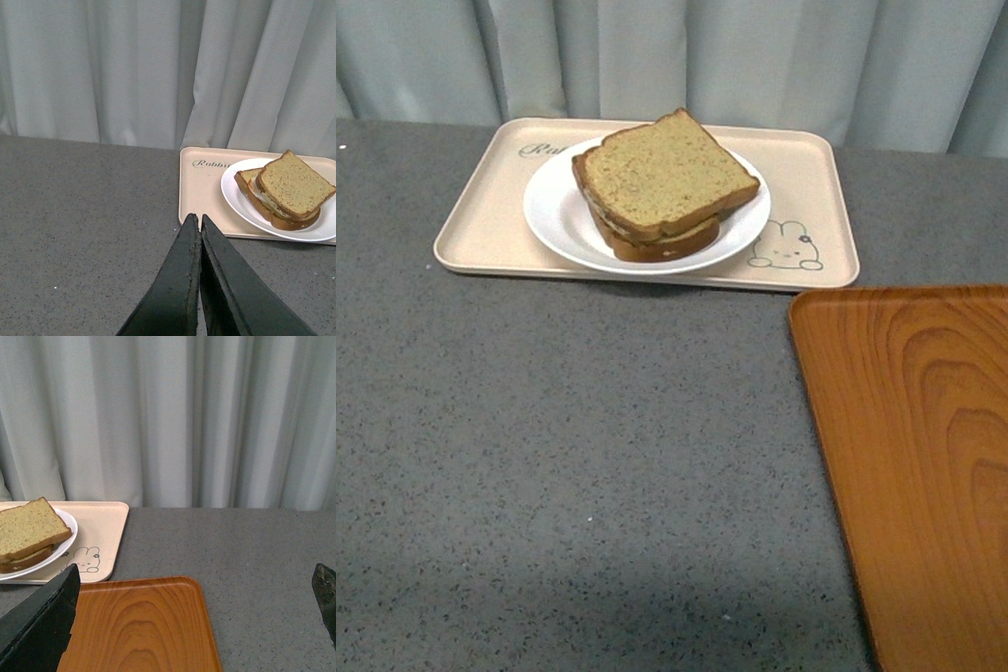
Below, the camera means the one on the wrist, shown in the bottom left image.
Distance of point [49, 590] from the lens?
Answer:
Point [49, 590] has a depth from the camera of 0.082m.
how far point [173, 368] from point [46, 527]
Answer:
The vector from point [173, 368] to point [46, 527] has a length of 0.384m.
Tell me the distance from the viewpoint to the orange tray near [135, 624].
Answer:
In this image, the depth of the orange tray near [135, 624] is roughly 0.406m.
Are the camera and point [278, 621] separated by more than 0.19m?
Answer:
Yes
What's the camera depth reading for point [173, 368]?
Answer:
Relative to the camera, point [173, 368] sits at a depth of 0.550m.
